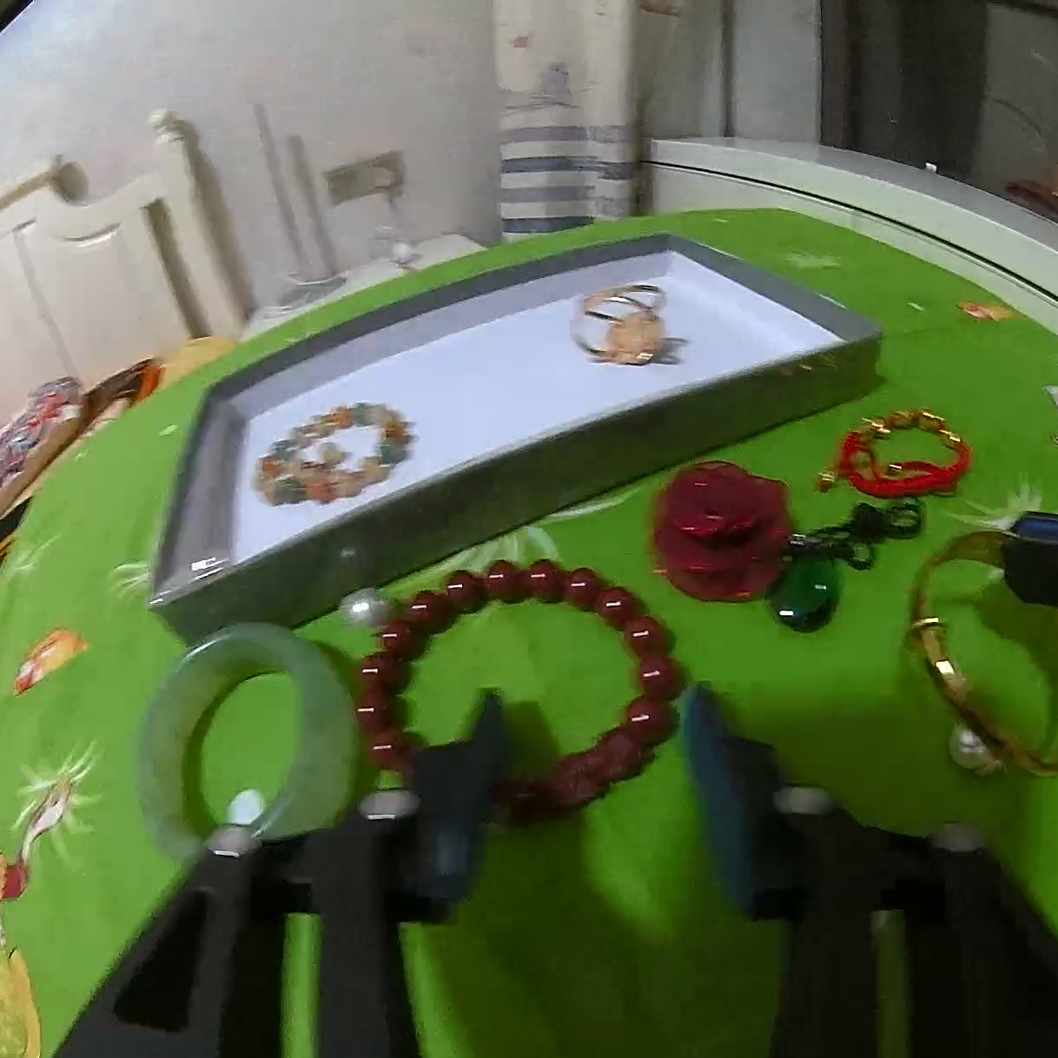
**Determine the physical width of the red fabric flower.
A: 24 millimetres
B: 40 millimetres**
B

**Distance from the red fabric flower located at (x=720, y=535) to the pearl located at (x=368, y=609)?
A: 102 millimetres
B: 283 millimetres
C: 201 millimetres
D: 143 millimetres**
A

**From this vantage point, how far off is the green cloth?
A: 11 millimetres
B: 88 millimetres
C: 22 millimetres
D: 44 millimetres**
B

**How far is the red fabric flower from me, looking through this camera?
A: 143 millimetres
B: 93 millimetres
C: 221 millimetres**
A

